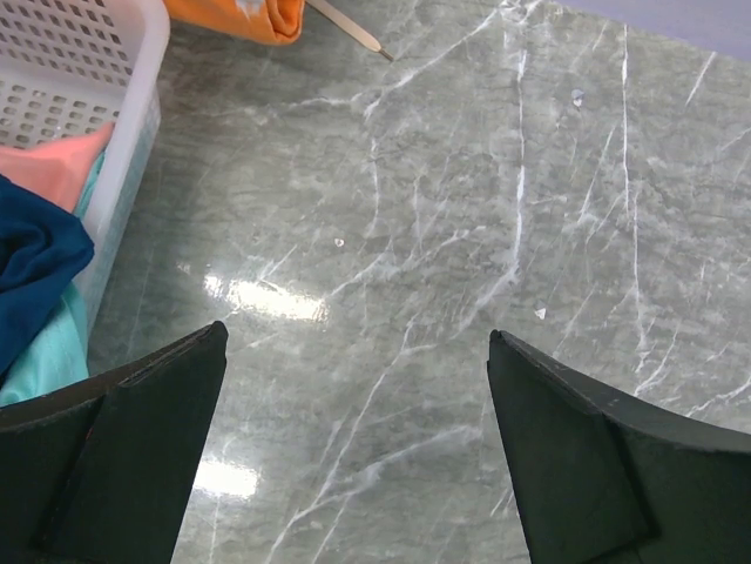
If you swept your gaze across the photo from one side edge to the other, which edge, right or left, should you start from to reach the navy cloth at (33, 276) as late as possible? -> right
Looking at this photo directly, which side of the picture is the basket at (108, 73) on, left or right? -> left
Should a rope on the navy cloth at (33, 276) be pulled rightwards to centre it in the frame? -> yes
